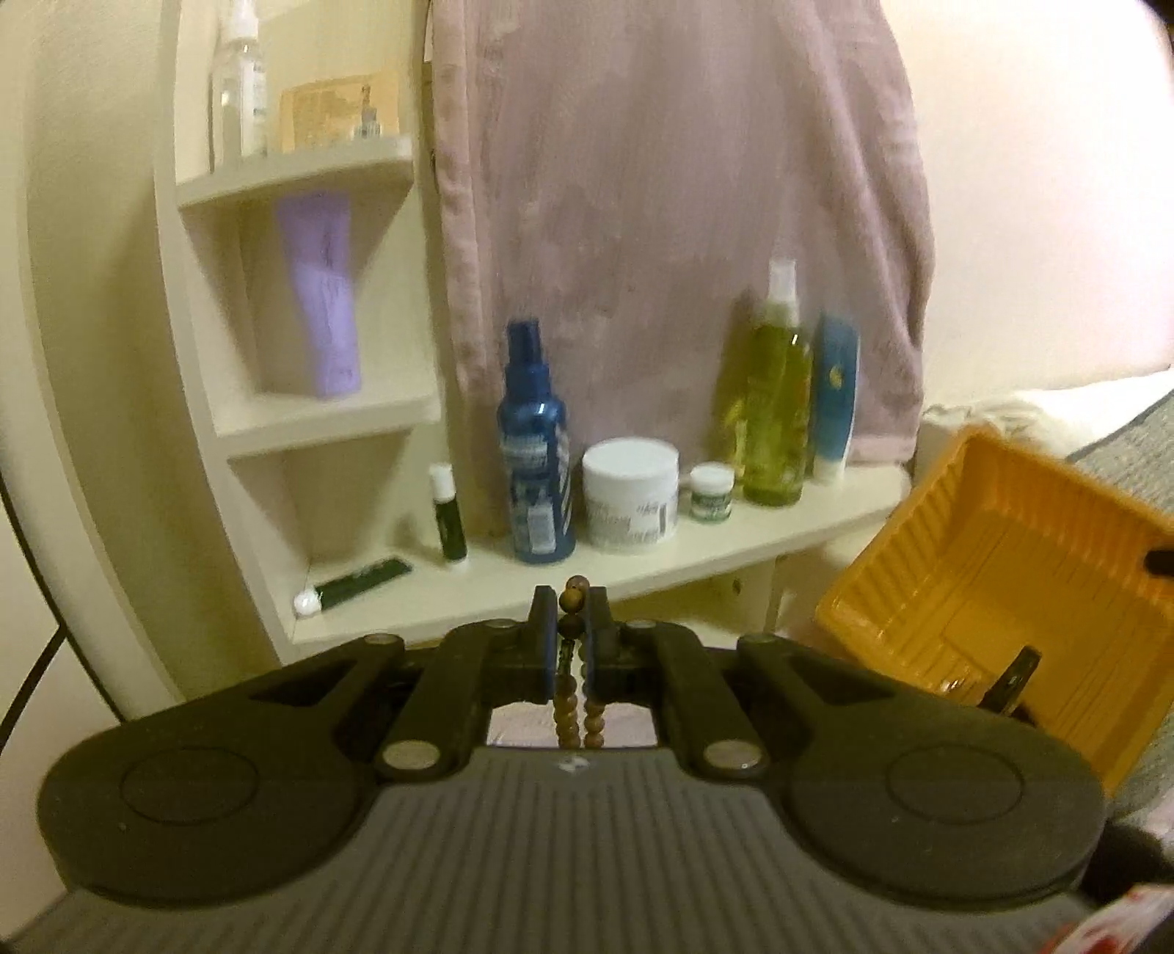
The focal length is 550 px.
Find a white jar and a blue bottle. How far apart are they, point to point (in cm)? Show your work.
White jar: pixel (632, 507), depth ≈ 32.9 cm
Blue bottle: pixel (536, 470), depth ≈ 31.1 cm
Difference across the image ≈ 6.0 cm
Depth difference = 32.9 - 31.1 = 1.8 cm
Straight-line distance = √(difference across the image² + depth difference²) = √(6.0² + 1.8²) = 6.3 cm
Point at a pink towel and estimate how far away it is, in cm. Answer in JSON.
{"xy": [661, 221], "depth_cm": 32.0}
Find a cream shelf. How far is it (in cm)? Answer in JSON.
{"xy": [661, 573], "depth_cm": 32.5}
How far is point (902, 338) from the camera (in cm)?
40.5
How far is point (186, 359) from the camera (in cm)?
20.3
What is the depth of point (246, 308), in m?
0.27
